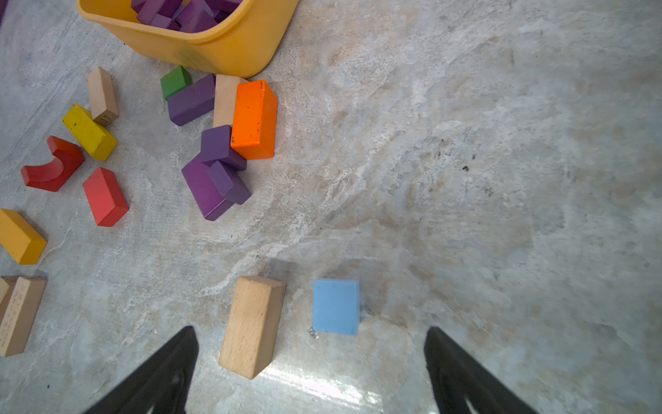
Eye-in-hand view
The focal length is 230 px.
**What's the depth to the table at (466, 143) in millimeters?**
203

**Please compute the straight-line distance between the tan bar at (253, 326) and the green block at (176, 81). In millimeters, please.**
281

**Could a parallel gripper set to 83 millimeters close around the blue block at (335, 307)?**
Yes.

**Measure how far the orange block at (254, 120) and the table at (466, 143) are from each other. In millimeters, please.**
194

